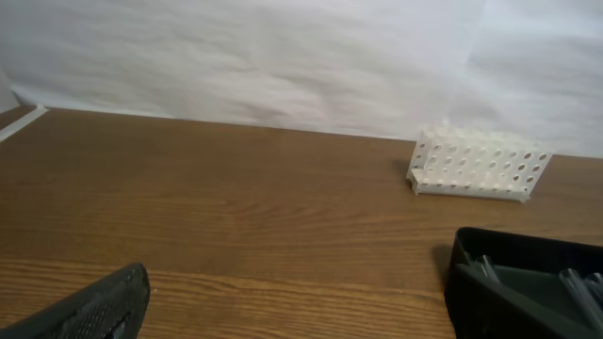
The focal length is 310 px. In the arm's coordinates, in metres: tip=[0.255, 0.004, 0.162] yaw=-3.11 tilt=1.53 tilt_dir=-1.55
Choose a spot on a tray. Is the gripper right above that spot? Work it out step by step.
Tray: at (528, 282)
Spot straight below the gripper: below the picture
Error right in the picture ≈ 0.258 m
Error up in the picture ≈ 0.177 m
Picture right, in the arm's axes = (cos(yaw), sin(yaw)) = (cos(-3.11), sin(-3.11)) = (-1.000, -0.032)
Picture up, in the arm's axes = (-sin(yaw), cos(yaw)) = (0.032, -1.000)
Move = error right * picture right + error up * picture up = 0.258 * (-1.000, -0.032) + 0.177 * (0.032, -1.000) = (-0.252, -0.185) m
New position = tip + move = (0.255, 0.004) + (-0.252, -0.185) = (0.003, -0.181) m
Length of the move = sqrt((-0.252)^2 + (-0.185)^2) = 0.313 m
Lined up (within 0.02 m)? 0.313 >= 0.02, so no
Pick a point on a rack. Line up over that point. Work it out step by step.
Rack: at (479, 165)
Spot straight below the gripper: below the picture
Error right in the picture ≈ 0.262 m
Error up in the picture ≈ 0.347 m
Picture right, in the arm's axes = (cos(yaw), sin(yaw)) = (cos(-3.11), sin(-3.11)) = (-1.000, -0.032)
Picture up, in the arm's axes = (-sin(yaw), cos(yaw)) = (0.032, -1.000)
Move = error right * picture right + error up * picture up = 0.262 * (-1.000, -0.032) + 0.347 * (0.032, -1.000) = (-0.251, -0.355) m
New position = tip + move = (0.255, 0.004) + (-0.251, -0.355) = (0.004, -0.351) m
Length of the move = sqrt((-0.251)^2 + (-0.355)^2) = 0.435 m
Already lined up (within 0.02 m)? 0.435 >= 0.02, so no
